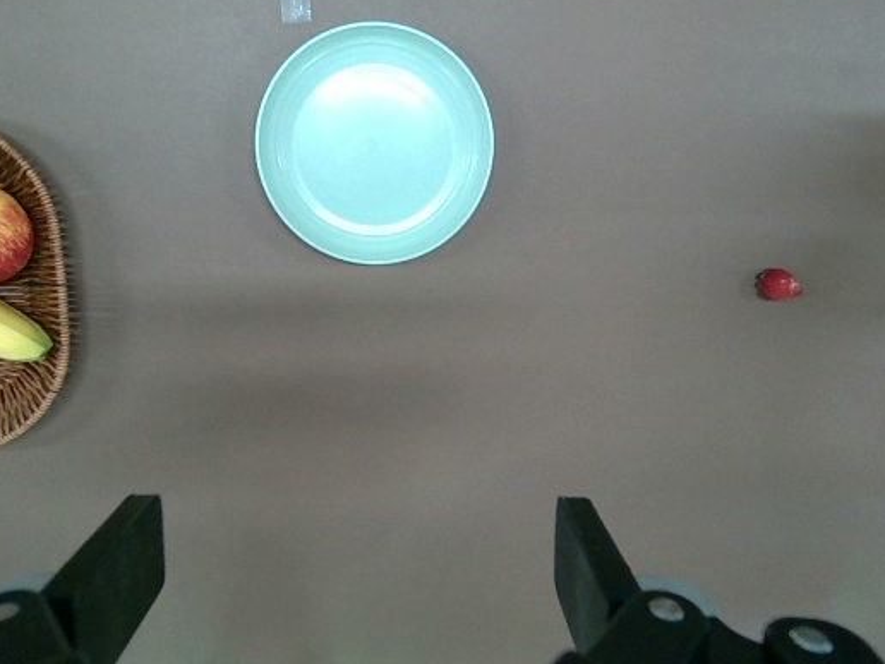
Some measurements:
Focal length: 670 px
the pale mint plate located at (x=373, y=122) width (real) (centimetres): 19.6
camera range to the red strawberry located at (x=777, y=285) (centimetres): 61.8
